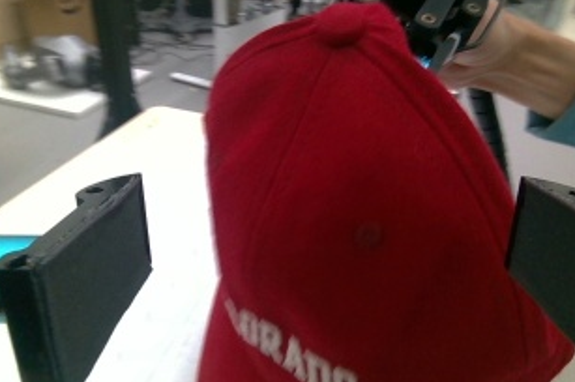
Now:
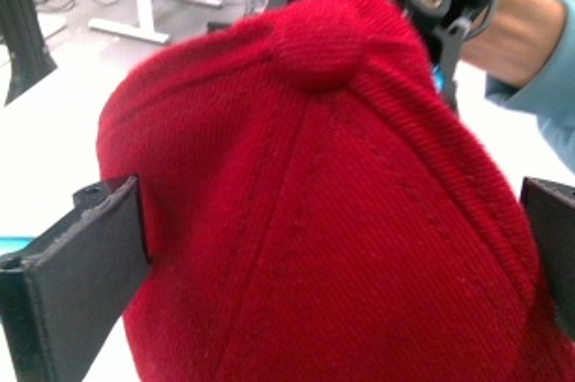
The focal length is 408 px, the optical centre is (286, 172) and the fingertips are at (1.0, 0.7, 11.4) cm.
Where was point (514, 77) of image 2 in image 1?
[549, 110]
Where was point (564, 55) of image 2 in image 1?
out of view
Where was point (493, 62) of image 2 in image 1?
[528, 96]
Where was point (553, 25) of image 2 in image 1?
out of view
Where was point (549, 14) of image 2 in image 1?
out of view
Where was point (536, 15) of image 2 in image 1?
[564, 56]
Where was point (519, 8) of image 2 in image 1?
[547, 49]
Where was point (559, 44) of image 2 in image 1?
out of view
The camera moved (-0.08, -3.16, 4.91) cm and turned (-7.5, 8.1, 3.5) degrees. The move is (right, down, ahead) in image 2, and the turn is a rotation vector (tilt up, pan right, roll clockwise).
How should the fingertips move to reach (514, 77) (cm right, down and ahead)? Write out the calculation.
Same point in image 1: (549, 110)
Lens distortion: small
Without the rotation = (549, 110) rotated by (7.5, -8.1, -3.5) degrees = (475, 47)
Parallax in x = 475 - 514 = -39 px
Pixels from centre = 475 - 286 = 189 px
Depth = (focal length * move right - pixels from centre * move ahead) / parallax = (408 * (-0.08) - 189 * 4.91) / (-39) = (-32.64 - 927.99) / (-39) = -960.63 / (-39) = 24.6 cm
Right of the camera = (x - centre x) * depth / focal length = (514 - 286) * 24.6 / 408 = 13.7 cm
Down from the camera = (y - centre y) * depth / focal length = (77 - 172) * 24.6 / 408 = -5.7 cm
From the fingertips = (right, down, depth) - fingertips = (13.7, -5.7, 24.6) - (1.0, 0.7, 11.4) = (12.7, -6.4, 13.2) cm
Would the fingertips close on that exact spot? no
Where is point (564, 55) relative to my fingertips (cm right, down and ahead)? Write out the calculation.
Same point in image 1: out of view, so can't triangulate
Depth by eye ~ 22.0 cm
Right of the camera ~ 15.2 cm
Down from the camera ~ -6.4 cm
From the fingertips = (right, down, depth) - fingertips = (15.2, -6.4, 22.0) - (1.0, 0.7, 11.4) = (14.2, -7.1, 10.6) cm
Would the fingertips close on that exact spot? no
